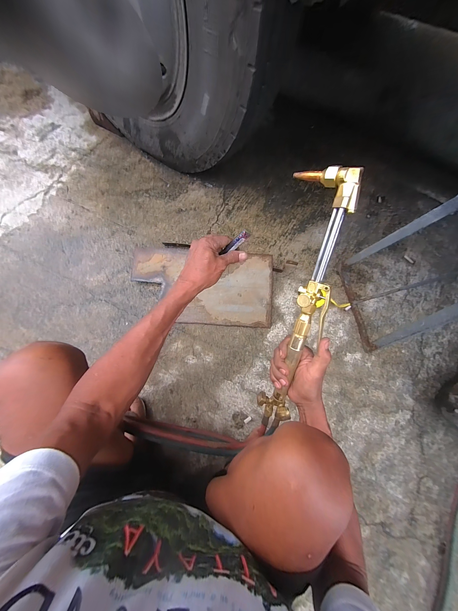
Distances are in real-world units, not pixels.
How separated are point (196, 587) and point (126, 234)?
89.9 cm

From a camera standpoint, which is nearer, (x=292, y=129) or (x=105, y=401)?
(x=105, y=401)

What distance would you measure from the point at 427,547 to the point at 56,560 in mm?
807

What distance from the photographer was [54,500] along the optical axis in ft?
0.60

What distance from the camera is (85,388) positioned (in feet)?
0.93

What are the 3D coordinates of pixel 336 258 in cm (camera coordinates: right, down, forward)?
(41.8, -18.0, 80.3)

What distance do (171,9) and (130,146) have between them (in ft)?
1.91

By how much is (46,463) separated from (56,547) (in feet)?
0.21

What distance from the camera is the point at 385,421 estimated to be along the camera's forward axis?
60.7 cm

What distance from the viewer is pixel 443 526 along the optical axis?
0.52 metres

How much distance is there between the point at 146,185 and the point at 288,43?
2.097ft

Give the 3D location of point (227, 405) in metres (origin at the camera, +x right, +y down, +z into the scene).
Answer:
(-0.004, 0.301, 0.625)

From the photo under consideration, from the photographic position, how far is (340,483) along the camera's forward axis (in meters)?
0.23

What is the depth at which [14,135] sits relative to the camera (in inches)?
36.46

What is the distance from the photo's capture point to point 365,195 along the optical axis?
92.3cm

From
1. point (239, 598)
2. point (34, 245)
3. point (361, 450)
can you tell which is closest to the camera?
point (239, 598)

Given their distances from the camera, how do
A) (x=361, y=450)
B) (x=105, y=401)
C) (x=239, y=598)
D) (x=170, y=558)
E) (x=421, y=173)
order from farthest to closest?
1. (x=421, y=173)
2. (x=361, y=450)
3. (x=105, y=401)
4. (x=170, y=558)
5. (x=239, y=598)

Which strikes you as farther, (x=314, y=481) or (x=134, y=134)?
(x=134, y=134)

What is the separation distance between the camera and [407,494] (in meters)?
0.55

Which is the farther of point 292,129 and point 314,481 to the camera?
point 292,129

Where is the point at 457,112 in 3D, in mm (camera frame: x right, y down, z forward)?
(838, -708, 760)

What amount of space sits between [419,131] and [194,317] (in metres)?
1.18

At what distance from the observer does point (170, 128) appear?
0.70m
